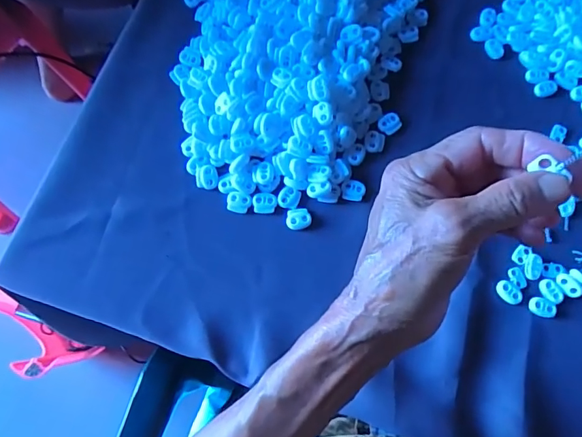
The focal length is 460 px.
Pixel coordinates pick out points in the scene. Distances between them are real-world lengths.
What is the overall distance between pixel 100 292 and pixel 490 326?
1.096ft

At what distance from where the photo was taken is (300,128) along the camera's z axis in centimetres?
40.7

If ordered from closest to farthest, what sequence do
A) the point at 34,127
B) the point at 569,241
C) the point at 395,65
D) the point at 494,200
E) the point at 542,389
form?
1. the point at 494,200
2. the point at 542,389
3. the point at 569,241
4. the point at 395,65
5. the point at 34,127

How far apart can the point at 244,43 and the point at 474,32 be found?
0.234 metres

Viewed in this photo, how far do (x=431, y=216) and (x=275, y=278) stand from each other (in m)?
0.216

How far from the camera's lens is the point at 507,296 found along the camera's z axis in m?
0.387

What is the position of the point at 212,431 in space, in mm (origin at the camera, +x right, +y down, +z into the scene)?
(-45, 121, 261)

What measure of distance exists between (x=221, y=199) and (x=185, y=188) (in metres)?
0.035

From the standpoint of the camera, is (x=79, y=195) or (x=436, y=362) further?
(x=79, y=195)

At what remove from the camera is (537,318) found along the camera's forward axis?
1.255ft

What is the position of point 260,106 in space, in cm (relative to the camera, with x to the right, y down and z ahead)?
(-2.8, -10.2, 41.7)

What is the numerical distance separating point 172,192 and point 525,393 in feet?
1.123

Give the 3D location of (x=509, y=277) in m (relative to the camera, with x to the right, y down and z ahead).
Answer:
(0.189, 0.051, 0.393)

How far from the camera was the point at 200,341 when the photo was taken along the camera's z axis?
0.380 m

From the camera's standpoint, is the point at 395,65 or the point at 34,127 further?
the point at 34,127

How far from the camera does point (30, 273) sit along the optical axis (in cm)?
40.9

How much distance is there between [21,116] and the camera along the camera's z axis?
911 millimetres

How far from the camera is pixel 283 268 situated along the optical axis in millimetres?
397

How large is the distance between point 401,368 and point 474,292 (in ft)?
0.296

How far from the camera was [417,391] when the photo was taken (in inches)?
14.30

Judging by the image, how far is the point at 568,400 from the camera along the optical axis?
14.50 inches

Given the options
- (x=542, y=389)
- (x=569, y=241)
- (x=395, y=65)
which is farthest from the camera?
(x=395, y=65)
